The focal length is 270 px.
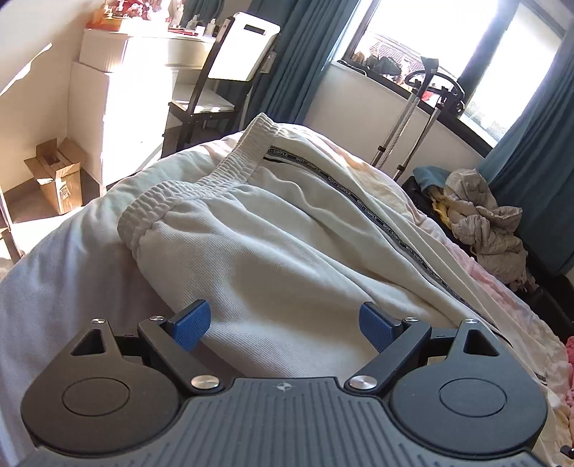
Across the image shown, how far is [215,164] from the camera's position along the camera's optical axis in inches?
15.61

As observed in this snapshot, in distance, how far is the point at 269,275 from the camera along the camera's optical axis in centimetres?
19.1

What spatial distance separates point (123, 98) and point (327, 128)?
4.240 ft

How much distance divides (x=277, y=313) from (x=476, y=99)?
196.2 centimetres

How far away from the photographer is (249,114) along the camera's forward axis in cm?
176.6

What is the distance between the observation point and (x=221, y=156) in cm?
41.1

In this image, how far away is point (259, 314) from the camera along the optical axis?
0.597 ft

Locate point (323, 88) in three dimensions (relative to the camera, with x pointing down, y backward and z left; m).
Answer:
(-1.004, -1.563, -0.258)

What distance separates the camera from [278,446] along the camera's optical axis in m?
0.041

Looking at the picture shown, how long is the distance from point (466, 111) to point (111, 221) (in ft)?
6.518

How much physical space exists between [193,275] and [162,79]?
3.435ft

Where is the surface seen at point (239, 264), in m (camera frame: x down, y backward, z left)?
(0.016, -0.185, 0.031)

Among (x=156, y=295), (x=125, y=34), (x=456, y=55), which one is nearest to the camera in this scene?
(x=156, y=295)

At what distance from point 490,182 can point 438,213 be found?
0.503 metres

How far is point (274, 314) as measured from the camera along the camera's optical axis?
0.613 ft

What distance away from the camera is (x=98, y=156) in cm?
85.1

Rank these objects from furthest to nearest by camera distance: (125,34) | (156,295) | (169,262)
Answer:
1. (125,34)
2. (156,295)
3. (169,262)

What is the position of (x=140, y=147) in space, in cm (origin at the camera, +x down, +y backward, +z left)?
(-40.7, -101.2, 62.8)

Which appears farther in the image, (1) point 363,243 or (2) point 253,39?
(2) point 253,39

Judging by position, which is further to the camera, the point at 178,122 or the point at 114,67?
the point at 178,122

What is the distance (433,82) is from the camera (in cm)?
104.1

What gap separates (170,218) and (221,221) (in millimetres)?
46

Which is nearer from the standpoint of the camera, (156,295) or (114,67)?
(156,295)
